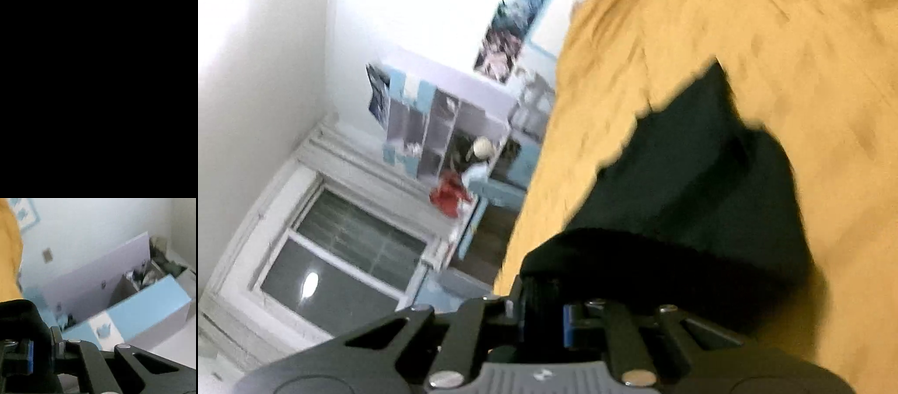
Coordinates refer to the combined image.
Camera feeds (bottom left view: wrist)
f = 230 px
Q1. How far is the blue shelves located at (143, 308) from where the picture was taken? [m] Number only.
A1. 2.252

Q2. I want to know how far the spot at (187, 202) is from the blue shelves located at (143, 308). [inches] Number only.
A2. 58.7

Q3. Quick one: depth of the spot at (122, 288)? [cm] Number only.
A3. 275.6

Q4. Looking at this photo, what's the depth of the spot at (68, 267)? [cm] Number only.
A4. 276.2

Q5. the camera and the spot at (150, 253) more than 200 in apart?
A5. no

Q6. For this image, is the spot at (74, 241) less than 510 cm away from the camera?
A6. yes

